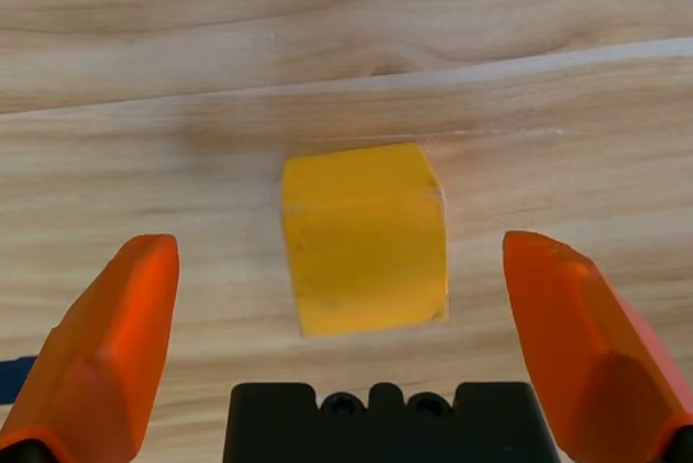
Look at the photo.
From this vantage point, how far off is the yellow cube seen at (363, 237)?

146 millimeters

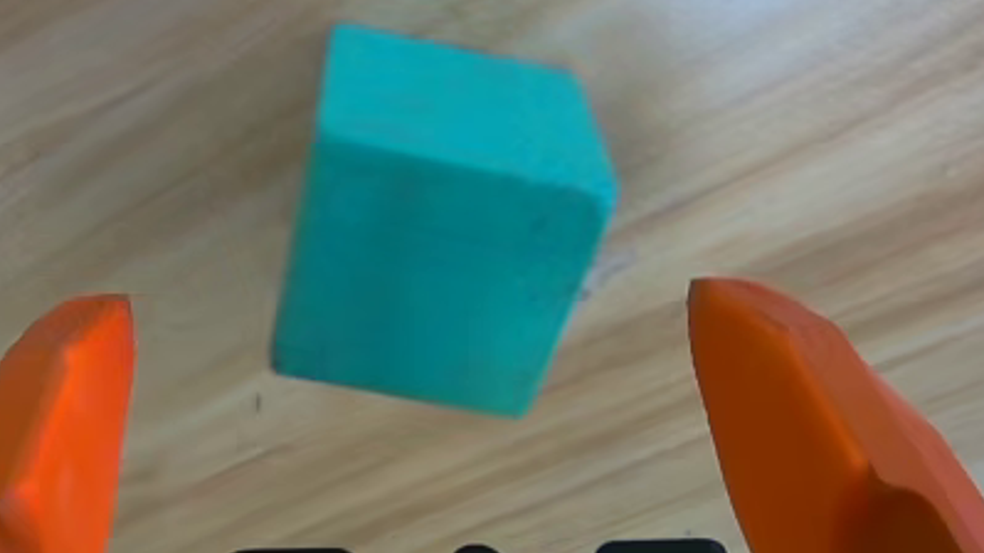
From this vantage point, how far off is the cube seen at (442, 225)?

127 millimeters

